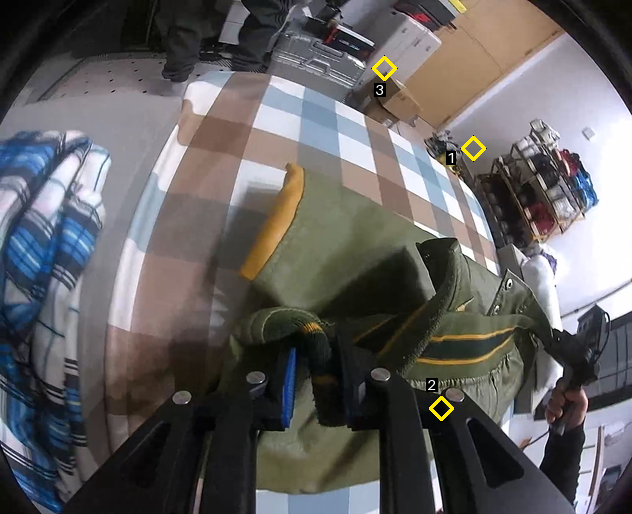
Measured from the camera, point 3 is 103 centimeters away.
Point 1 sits 155 centimeters from the camera.
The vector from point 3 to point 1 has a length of 104 centimeters.
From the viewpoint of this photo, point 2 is 6 centimeters away.
